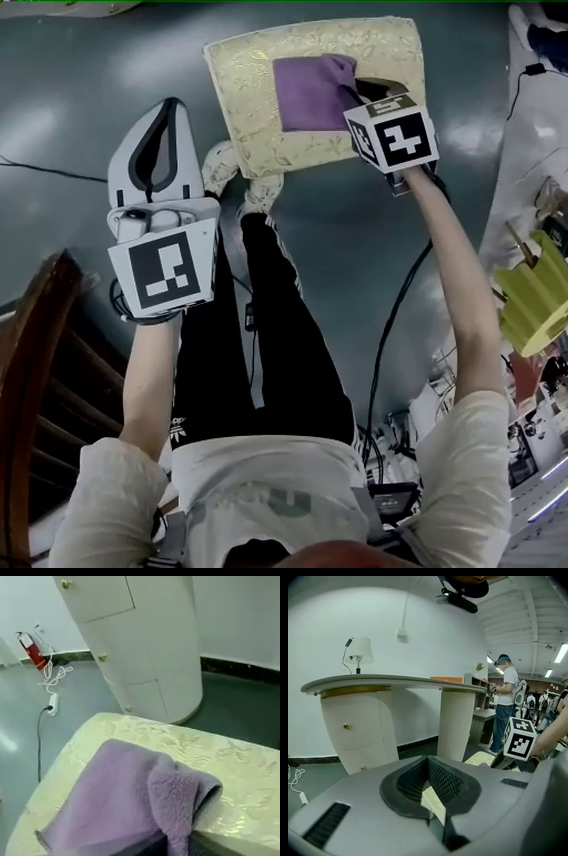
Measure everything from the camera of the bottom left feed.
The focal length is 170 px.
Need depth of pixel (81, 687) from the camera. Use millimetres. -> 1239 millimetres.
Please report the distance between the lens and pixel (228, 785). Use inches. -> 4.4 inches.
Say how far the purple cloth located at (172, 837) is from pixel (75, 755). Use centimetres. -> 14.8 centimetres.
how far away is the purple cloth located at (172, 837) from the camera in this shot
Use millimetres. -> 84 millimetres.
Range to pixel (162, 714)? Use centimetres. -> 66.6 centimetres.
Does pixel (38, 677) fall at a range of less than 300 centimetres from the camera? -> Yes.
